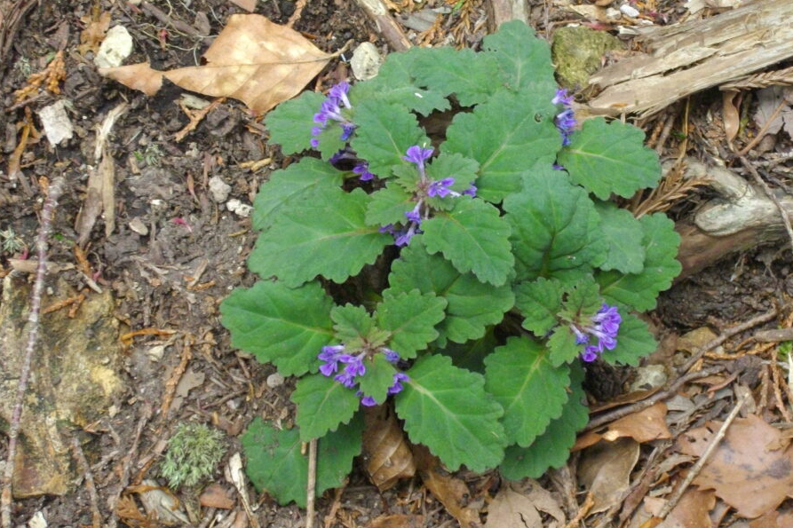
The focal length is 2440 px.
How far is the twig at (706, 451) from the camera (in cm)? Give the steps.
Edge pixels: (747, 393), (659, 521)
True size ≈ 5.4 cm
Apparent size = √((747 − 659)² + (521 − 393)²) = 155 px
Distance from the camera = focal length × true size ÷ apparent size = 2440 × 5.4 ÷ 155 = 85.0 cm
